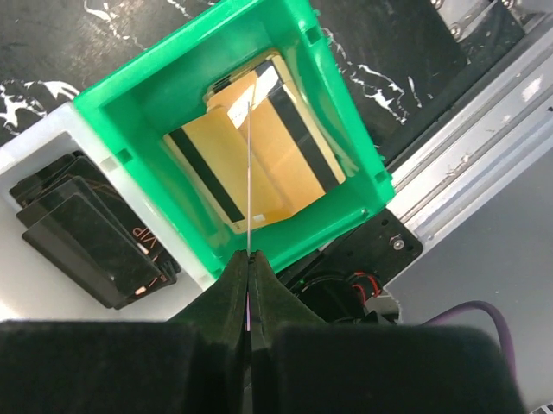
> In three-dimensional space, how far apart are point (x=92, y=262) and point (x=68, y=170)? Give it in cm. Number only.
7.0
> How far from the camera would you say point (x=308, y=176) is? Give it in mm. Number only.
275
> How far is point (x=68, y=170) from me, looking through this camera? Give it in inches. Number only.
9.4
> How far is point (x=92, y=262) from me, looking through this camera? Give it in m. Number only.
0.263
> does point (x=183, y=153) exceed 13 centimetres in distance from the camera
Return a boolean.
true
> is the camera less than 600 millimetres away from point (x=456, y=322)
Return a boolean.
true
